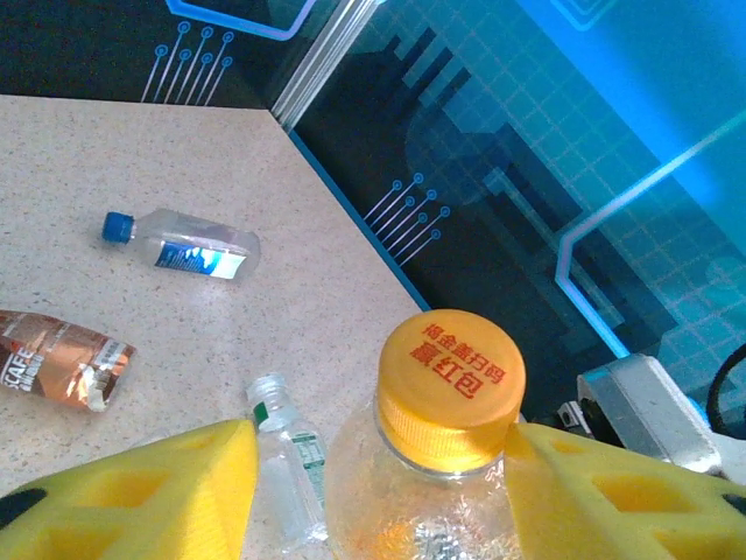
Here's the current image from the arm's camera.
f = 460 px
How much is the width of the bottle at (169, 239), in m?
0.060 meters, roughly.
Depth of the bottle at (169, 239) from the viewer, in m?
Its depth is about 0.472 meters.
Give the true size of the bottle at (169, 239) along its longest axis. (Unit: m)
0.162 meters, roughly.
